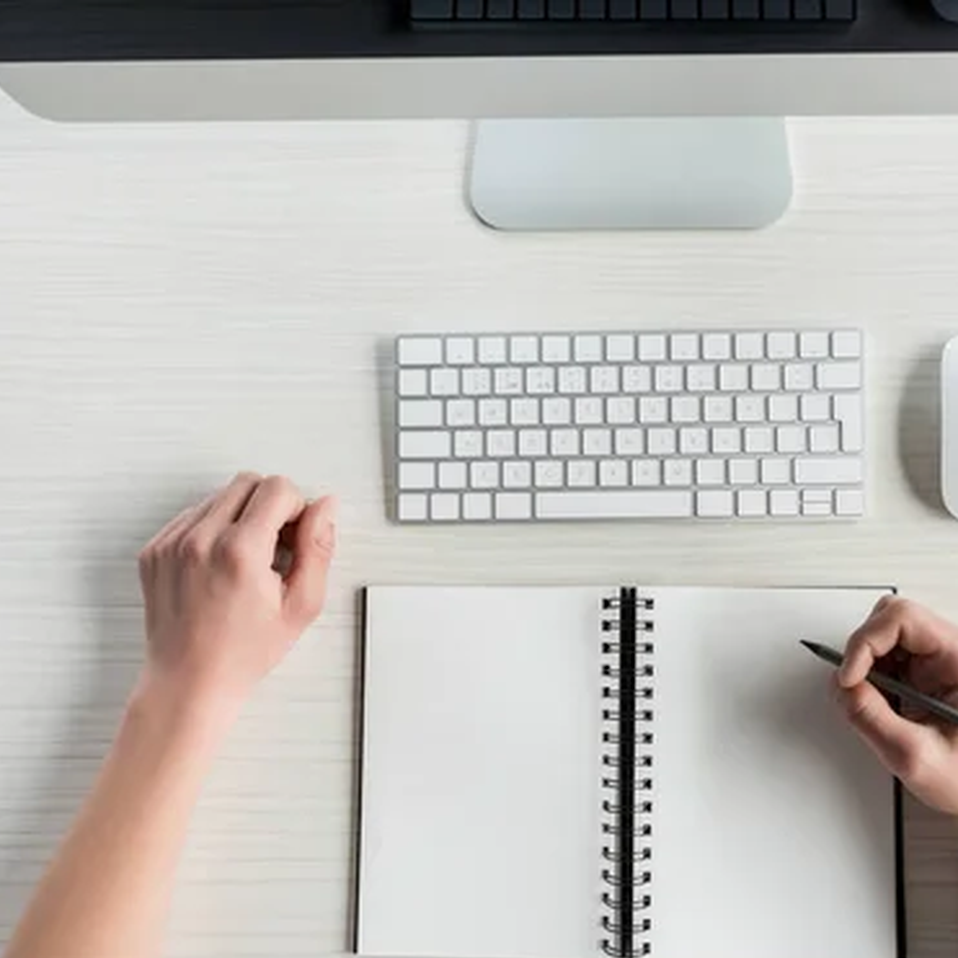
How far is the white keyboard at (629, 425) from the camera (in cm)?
80.1
